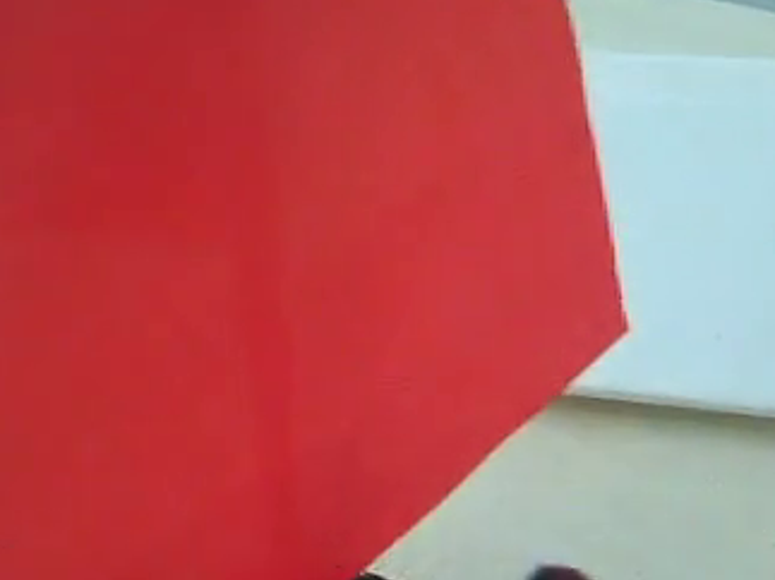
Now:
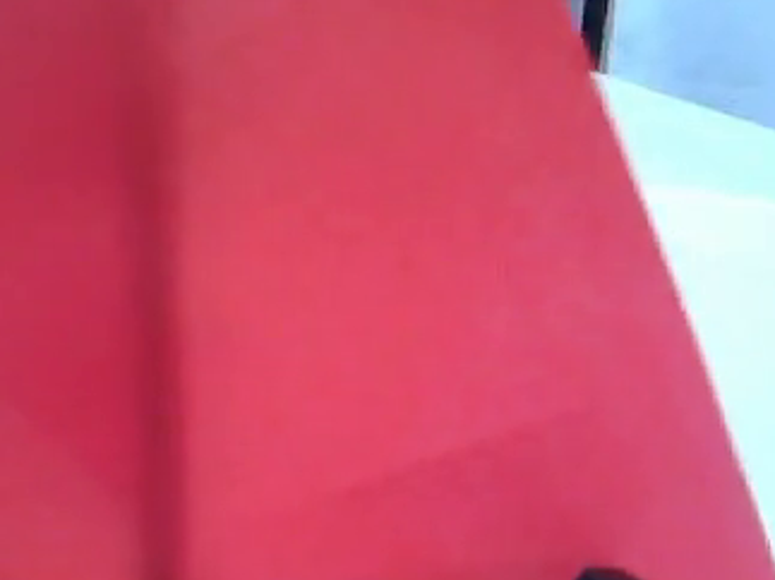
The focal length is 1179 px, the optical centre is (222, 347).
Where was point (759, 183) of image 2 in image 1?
[706, 46]
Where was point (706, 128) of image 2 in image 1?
[656, 5]
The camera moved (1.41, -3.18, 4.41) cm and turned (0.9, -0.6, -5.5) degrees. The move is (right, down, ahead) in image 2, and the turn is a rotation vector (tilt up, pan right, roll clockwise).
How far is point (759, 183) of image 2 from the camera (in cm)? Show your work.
Match in image 1: (706, 46)
Lens distortion: small
With the camera's turn undone = (706, 46) rotated by (-0.9, 0.6, 5.5) degrees = (745, 113)
Parallax in y = 113 - 183 = -70 px
Pixels from centre = 113 - 347 = -234 px
Depth = (focal length * move down - pixels from centre * move ahead) / parallax = (1179 * (-3.18) - (-234) * 4.41) / (-70) = (-3749.22 - (-1031.94)) / (-70) = -2717.28 / (-70) = 38.8 cm
